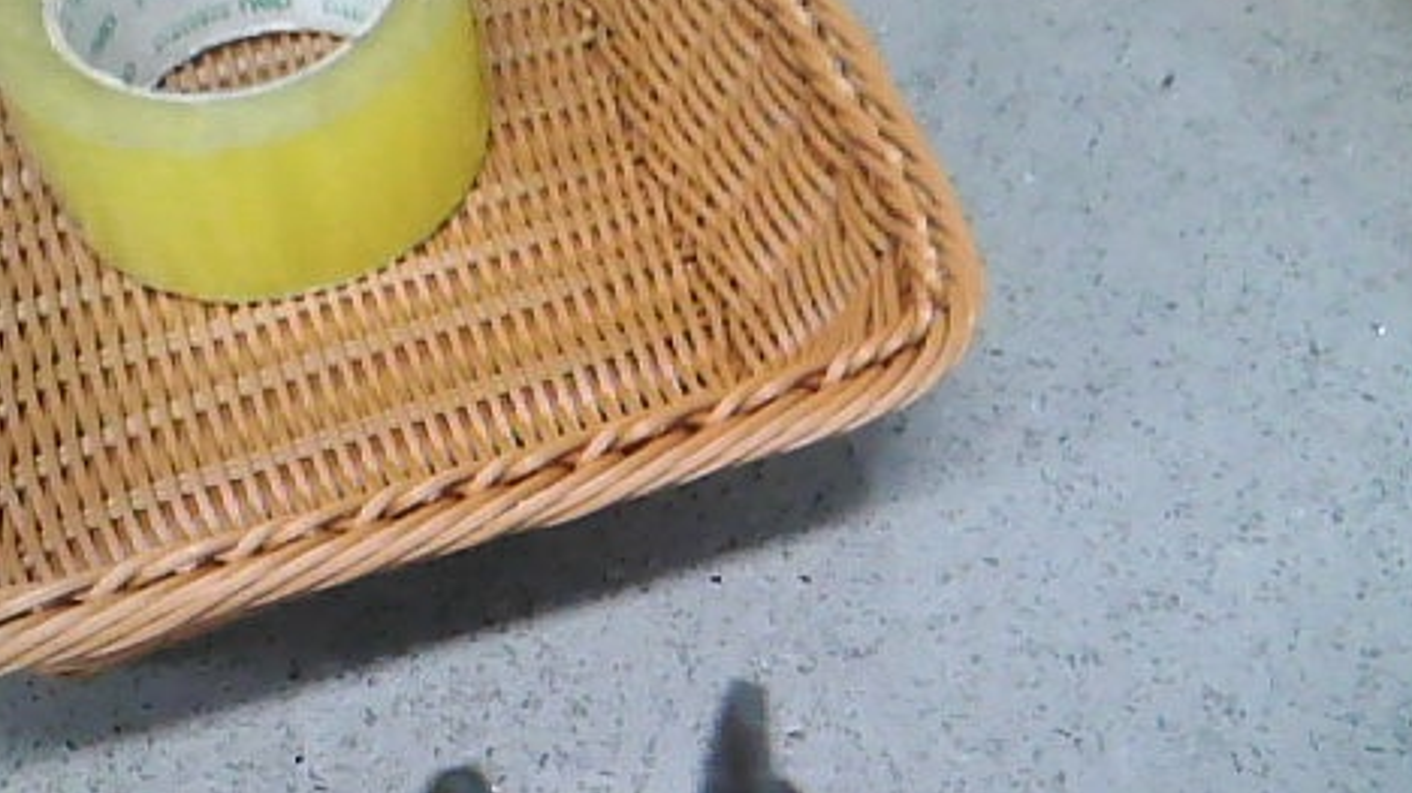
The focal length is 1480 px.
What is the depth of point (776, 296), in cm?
33.7
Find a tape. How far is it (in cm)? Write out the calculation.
Position in the image: (267, 191)
Opposite edges: (1, 91), (484, 91)
Size in pixels = 484 - 1 = 483 px
Actual size ≈ 10.8 cm
Depth = focal length · actual size / size in pixels = 1480 · 10.8 / 483 = 33.1 cm
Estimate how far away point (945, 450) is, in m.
0.344
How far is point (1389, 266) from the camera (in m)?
0.367
